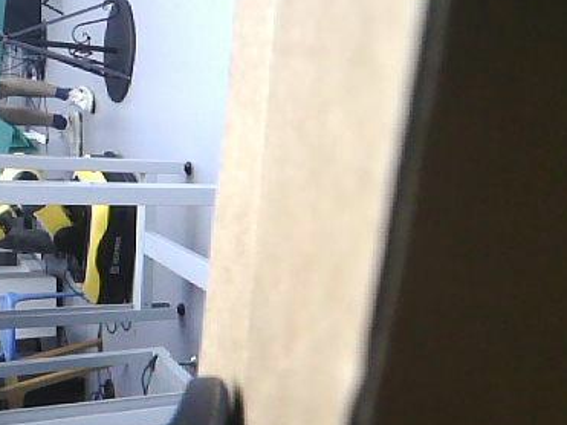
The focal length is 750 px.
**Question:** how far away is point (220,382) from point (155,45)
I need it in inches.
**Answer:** I'd say 112.8 inches.

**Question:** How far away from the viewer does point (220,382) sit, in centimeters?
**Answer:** Maybe 11.1 centimeters.

